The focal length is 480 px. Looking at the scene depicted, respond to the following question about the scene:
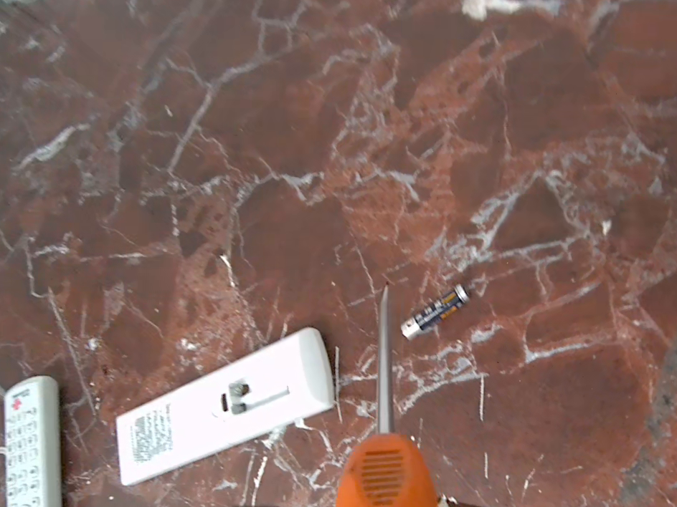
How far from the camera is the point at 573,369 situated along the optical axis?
0.235 m

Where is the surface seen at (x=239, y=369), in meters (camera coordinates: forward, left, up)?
(0.324, 0.065, -0.074)

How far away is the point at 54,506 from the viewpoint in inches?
15.46

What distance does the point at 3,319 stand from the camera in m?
0.518

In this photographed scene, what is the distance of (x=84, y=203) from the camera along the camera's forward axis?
0.496 meters

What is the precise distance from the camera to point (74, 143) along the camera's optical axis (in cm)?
53.1

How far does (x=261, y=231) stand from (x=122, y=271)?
0.149m

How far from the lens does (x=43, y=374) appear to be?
46.2 cm

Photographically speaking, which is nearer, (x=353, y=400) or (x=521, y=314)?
(x=521, y=314)

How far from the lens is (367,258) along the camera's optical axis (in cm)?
31.7

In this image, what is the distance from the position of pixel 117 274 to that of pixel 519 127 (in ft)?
1.140

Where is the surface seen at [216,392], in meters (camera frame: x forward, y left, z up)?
(0.326, 0.080, -0.088)

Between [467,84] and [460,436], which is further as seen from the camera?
[467,84]

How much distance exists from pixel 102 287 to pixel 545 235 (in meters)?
0.374

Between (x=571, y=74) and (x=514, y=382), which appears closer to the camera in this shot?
(x=514, y=382)

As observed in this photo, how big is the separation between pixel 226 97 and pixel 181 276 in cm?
14.4

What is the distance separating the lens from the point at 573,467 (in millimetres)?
222

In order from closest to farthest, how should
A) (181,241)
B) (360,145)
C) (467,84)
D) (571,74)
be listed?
(571,74), (467,84), (360,145), (181,241)

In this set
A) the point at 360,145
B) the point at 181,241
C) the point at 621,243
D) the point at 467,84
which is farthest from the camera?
the point at 181,241

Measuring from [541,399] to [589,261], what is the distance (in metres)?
0.073

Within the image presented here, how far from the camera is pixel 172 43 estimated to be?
48.9 cm

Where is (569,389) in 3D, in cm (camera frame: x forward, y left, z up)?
(23.3, -11.9, -6.6)

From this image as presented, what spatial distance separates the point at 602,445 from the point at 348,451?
14.3cm
